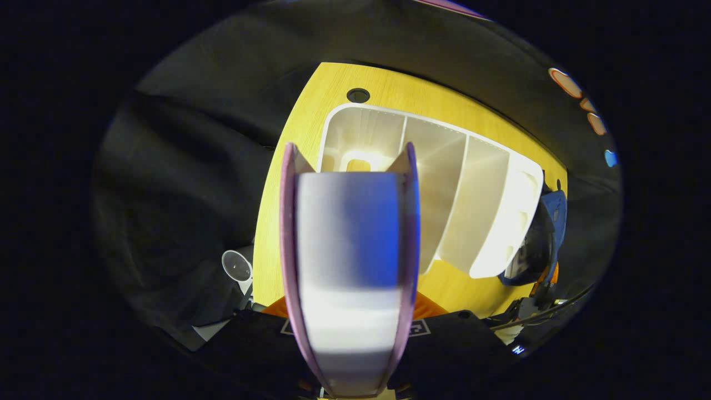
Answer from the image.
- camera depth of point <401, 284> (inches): 3
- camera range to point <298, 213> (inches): 3
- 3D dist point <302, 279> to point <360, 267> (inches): 1
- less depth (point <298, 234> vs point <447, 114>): point <298, 234>
